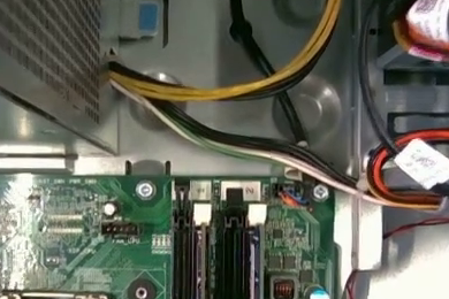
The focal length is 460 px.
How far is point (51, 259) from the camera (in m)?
0.194
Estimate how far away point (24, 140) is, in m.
0.154
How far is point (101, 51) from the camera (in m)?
0.168
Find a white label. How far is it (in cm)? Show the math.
Pixel: (423, 162)
Edges: (404, 148), (447, 180)
Size in pixels = √((447 - 404)² + (180 - 148)²) = 54 px
Real size ≈ 1.3 cm
Distance from the camera = focal length · real size / size in pixels = 460 · 1.3 / 54 = 11.1 cm
